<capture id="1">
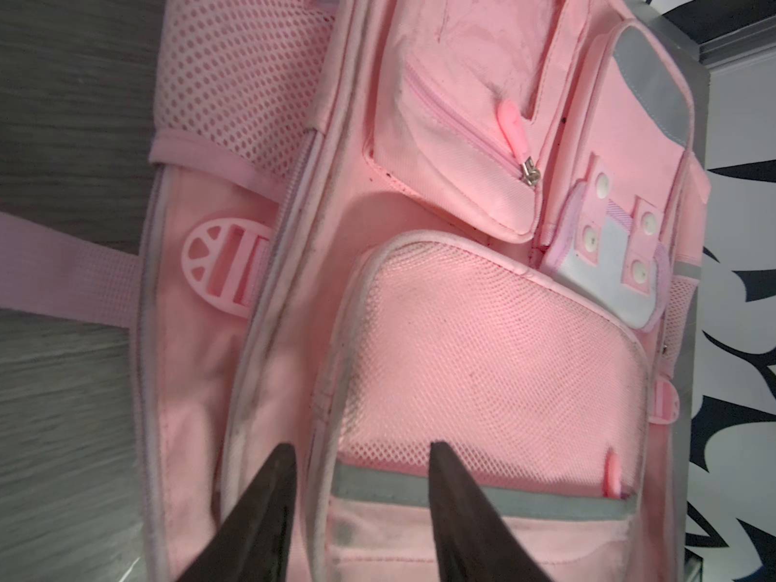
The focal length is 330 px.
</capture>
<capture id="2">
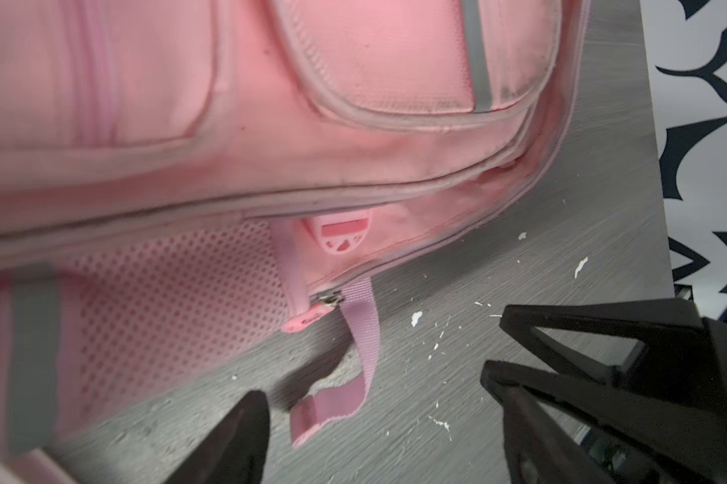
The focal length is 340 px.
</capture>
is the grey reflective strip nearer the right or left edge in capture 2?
left

